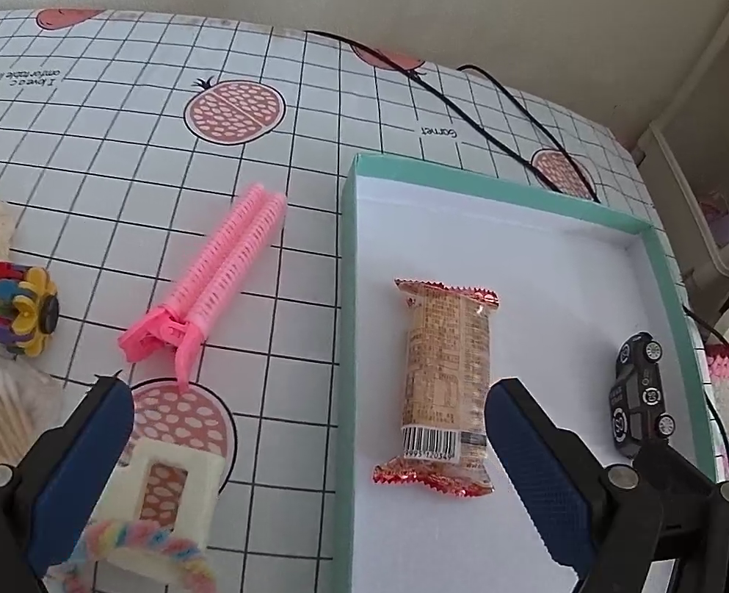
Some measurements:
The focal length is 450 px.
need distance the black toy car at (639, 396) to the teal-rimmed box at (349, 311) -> 16.8 cm.
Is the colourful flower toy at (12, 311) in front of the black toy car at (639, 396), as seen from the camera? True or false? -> True.
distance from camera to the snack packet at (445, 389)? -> 18.3 cm.
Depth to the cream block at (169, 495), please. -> 13.4 cm.
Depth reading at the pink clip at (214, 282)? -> 18.1 cm.
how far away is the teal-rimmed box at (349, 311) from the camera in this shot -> 19.5 cm.
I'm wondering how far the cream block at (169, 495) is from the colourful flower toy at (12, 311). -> 9.6 cm.
